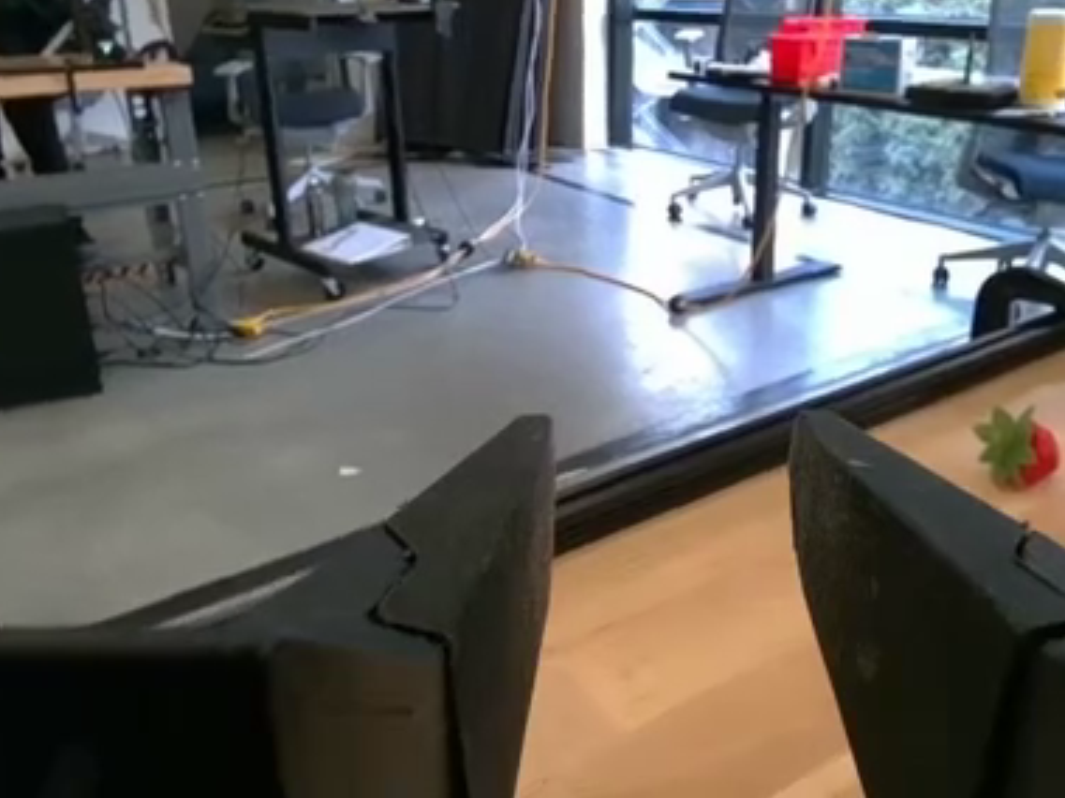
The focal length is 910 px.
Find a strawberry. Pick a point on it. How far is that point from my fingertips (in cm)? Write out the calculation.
Where the fingertips would meet: at (680, 462), depth ≈ 11.0 cm
Strawberry: at (1021, 450), depth ≈ 45.1 cm
Forward = object depth - fingertip depth = 45.1 - 11.0 = 34.1 cm
Right of the fingertips ≈ 20.2 cm
Down from the fingertips ≈ 5.4 cm
Straight-line distance = √(forward² + right² + down²) = √(34.1² + 20.2² + 5.4²) = 40.0 cm
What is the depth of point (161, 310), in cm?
290.8
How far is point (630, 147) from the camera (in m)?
5.074
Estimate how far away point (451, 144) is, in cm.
473.5
